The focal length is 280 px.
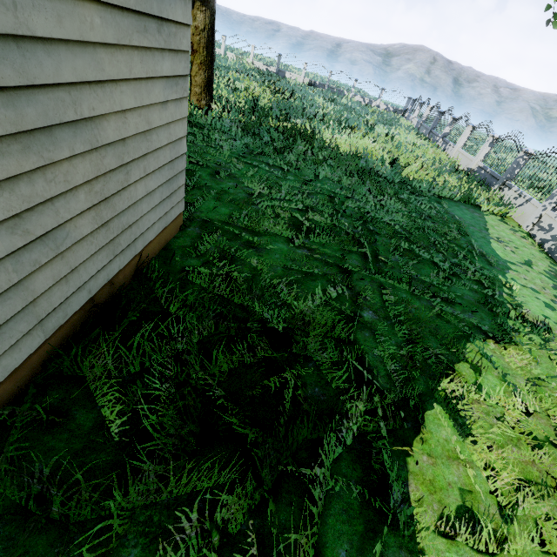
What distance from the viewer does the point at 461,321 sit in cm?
516

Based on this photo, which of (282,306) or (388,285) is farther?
(388,285)

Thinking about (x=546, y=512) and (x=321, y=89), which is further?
(x=321, y=89)

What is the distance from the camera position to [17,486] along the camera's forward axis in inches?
83.1

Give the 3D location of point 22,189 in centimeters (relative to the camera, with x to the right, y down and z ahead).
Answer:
(-179, -62, 195)

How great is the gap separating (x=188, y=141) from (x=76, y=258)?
7438 millimetres

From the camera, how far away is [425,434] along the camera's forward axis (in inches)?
129

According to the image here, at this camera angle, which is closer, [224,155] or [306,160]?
[224,155]

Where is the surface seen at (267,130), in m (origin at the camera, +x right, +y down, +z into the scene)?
(-0.48, -6.50, 12.27)

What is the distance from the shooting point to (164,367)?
3086 mm

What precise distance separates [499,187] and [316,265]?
12.9m

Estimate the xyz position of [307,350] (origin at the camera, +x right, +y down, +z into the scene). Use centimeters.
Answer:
(38, 95, 368)

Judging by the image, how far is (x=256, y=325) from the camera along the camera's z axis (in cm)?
383

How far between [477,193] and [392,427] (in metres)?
11.8

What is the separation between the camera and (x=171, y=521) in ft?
7.13

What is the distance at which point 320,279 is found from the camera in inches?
199

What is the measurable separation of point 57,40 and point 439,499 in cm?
499

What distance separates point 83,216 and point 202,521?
111 inches

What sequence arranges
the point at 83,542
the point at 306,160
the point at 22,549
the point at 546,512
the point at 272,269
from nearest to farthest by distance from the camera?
the point at 22,549, the point at 83,542, the point at 546,512, the point at 272,269, the point at 306,160

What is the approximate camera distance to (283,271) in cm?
496

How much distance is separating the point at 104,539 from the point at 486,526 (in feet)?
10.8

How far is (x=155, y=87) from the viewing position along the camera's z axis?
10.1ft

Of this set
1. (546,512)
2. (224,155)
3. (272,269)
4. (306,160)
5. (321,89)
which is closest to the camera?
(546,512)
